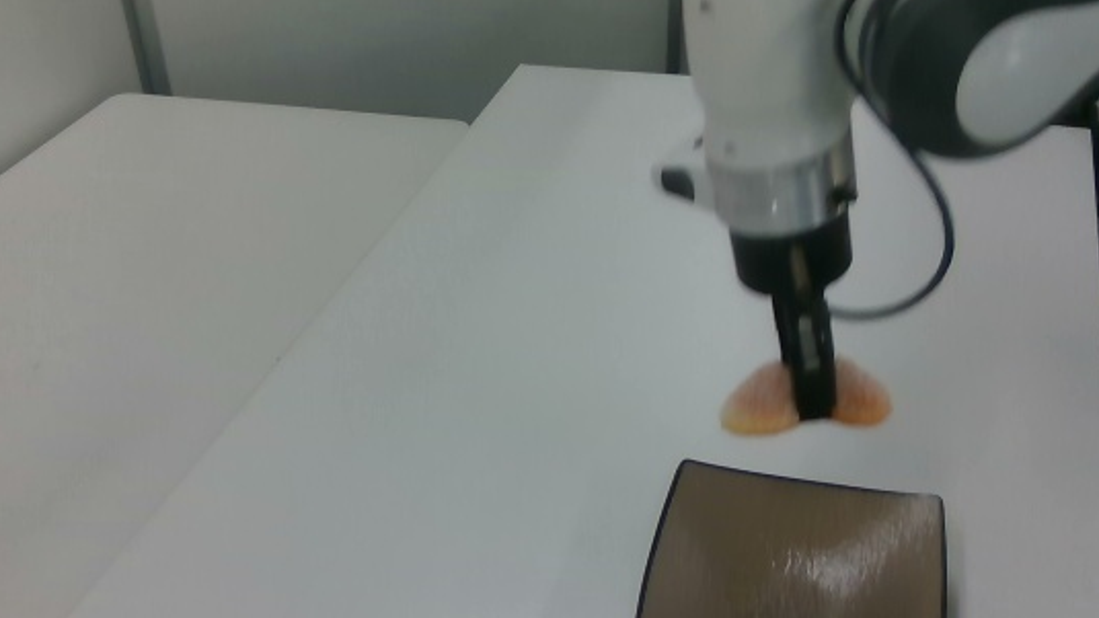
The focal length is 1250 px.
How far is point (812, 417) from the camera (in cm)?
89.2
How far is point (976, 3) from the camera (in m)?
0.624
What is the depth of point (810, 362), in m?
0.811
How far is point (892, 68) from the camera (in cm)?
65.5
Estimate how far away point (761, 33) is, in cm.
69.0
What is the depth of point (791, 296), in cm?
81.0
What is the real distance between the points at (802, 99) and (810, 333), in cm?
16.7
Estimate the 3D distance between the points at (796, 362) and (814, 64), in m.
0.197
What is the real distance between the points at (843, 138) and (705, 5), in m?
0.123
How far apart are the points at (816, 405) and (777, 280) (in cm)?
12.3
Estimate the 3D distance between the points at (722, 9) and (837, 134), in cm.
11.1
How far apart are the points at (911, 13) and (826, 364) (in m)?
0.238
